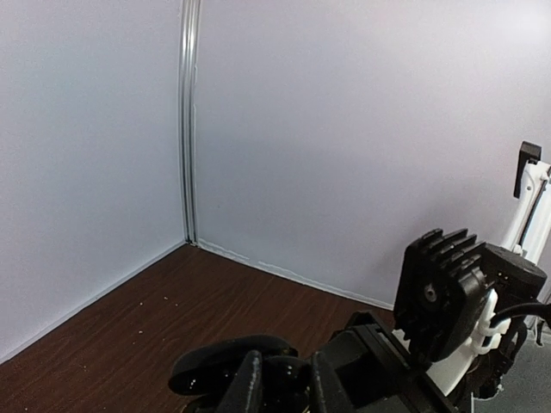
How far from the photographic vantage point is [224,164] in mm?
747

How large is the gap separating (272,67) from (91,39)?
0.408m

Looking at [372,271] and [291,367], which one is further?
[372,271]

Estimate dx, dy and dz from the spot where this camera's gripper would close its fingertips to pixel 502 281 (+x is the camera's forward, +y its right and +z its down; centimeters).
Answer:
(5.0, 13.7, -1.1)

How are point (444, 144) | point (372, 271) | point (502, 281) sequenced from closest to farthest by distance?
point (502, 281) → point (444, 144) → point (372, 271)

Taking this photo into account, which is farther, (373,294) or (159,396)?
(373,294)

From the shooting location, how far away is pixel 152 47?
1.887ft

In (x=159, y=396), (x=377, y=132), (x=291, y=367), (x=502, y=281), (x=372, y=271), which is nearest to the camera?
(x=291, y=367)

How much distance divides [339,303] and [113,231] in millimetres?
558

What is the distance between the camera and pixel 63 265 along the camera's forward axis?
492 mm

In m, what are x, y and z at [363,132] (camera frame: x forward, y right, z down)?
(0.570, 0.168, -0.173)

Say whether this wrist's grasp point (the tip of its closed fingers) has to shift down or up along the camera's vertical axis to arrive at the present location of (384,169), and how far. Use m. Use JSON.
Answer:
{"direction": "up", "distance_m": 0.148}

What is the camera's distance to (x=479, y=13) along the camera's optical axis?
376mm

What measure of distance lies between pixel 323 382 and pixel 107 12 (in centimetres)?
70.9

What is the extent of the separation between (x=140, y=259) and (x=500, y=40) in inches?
38.50

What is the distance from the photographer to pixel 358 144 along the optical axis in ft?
1.918

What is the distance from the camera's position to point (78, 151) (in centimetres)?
48.5

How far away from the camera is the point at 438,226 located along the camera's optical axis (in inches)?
22.15

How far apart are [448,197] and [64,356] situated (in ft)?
2.721

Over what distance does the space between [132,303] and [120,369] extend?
0.183 metres

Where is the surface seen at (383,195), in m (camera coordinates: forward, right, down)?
(0.597, 0.217, -0.042)

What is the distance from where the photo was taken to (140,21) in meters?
0.516

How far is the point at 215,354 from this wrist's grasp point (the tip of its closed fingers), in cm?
3.0

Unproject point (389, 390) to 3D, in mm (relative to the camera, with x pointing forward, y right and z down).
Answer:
(119, 53, 87)

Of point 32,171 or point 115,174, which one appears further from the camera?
point 115,174

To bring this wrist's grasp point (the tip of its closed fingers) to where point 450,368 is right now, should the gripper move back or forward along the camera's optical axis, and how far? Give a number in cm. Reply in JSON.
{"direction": "forward", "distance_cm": 2.0}

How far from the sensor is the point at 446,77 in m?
0.459
